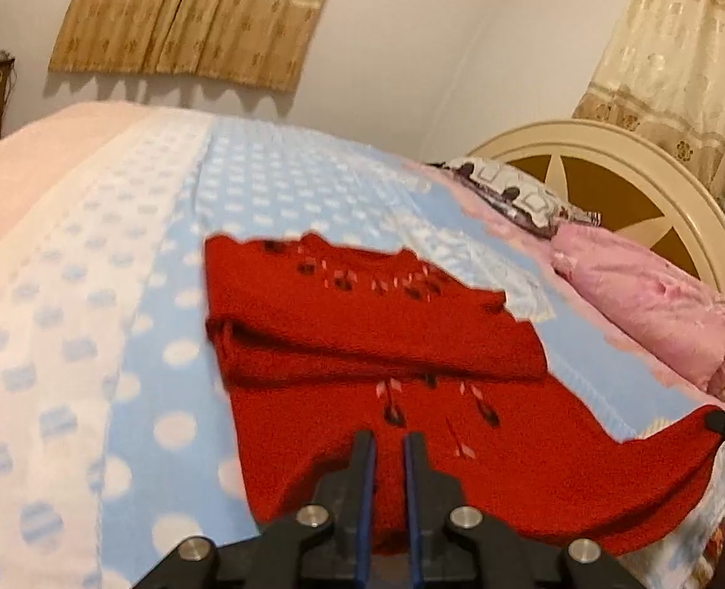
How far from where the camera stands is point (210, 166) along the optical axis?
0.697 meters

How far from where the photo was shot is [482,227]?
3.223 ft

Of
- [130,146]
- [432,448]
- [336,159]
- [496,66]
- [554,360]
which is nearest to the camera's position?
[432,448]

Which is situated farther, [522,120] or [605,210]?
[522,120]

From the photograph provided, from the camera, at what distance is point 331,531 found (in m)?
0.068

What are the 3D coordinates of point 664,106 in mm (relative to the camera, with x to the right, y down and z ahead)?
(1135, -795, 1010)

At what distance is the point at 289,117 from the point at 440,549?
7.944 ft

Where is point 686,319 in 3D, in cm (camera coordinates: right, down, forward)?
(73.2, 2.9, 64.0)

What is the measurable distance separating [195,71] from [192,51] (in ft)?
0.422

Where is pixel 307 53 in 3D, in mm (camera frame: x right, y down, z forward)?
(-346, -1441, 1936)

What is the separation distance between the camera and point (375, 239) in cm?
61.0

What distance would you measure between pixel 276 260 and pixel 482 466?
32.1 centimetres

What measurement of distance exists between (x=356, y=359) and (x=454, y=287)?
0.267m

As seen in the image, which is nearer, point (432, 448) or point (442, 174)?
point (432, 448)

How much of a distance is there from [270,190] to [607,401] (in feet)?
2.088

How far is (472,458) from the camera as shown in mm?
280

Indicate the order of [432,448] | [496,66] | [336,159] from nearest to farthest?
[432,448]
[336,159]
[496,66]

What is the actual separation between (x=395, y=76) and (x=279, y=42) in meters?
0.755

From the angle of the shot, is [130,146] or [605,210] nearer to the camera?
[130,146]

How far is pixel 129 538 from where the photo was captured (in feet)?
0.500

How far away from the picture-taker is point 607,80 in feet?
3.973

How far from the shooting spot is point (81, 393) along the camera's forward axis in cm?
21.3

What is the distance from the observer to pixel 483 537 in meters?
0.062
